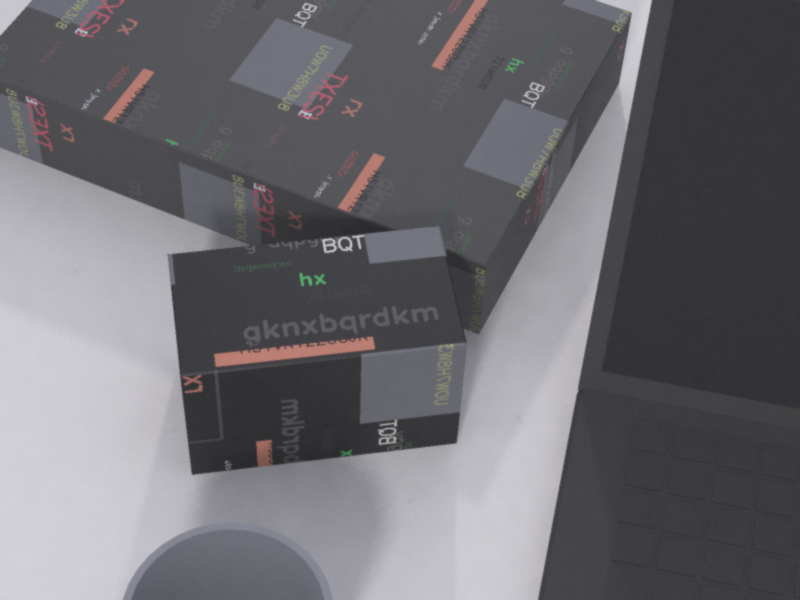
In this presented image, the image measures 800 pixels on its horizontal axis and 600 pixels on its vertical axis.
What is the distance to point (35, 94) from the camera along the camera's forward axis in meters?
0.828

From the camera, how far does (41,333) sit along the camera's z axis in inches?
31.70

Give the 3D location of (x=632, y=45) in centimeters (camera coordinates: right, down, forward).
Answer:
(12.5, -13.7, 93.5)

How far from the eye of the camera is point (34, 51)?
0.845 metres

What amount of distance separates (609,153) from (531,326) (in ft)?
0.394

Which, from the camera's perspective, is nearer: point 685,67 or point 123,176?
point 685,67

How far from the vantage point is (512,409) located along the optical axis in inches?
30.98

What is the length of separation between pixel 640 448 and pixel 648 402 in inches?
1.02

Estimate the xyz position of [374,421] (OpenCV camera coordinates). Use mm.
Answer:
(-11, 52, 749)

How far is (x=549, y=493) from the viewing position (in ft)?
2.494

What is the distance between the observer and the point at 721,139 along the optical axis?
733 mm

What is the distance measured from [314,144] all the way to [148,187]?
89 millimetres

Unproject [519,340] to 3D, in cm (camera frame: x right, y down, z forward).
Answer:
(5.6, 1.9, 81.1)

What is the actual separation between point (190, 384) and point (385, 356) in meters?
0.080

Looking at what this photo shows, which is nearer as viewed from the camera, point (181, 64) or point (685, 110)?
point (685, 110)

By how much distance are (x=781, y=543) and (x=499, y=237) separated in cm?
18.1

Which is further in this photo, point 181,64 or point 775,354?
point 181,64

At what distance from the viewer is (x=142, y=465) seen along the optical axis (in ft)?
2.502

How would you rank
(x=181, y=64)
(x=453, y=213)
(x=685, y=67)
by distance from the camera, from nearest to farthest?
(x=685, y=67) < (x=453, y=213) < (x=181, y=64)

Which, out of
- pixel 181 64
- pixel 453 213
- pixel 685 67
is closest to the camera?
pixel 685 67

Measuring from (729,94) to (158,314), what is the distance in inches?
11.05

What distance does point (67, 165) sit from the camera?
860 millimetres

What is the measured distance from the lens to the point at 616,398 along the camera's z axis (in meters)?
0.778
